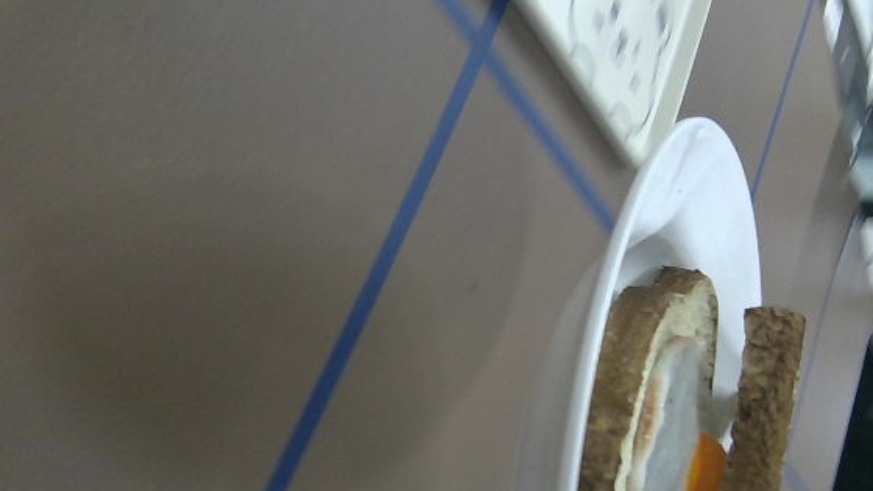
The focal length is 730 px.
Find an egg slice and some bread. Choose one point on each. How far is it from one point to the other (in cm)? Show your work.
Egg slice: pixel (652, 480), depth: about 22.4 cm
Bread: pixel (769, 480), depth: about 22.8 cm
Offset across the image: about 3.8 cm
Depth offset = 22.8 - 22.4 = 0.4 cm
Total distance = sqrt(offset across the image^2 + depth offset^2) = sqrt(3.8^2 + 0.4^2) = 3.8 cm
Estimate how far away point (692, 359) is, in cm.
23.8
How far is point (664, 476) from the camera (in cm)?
23.0
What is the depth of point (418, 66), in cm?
30.7
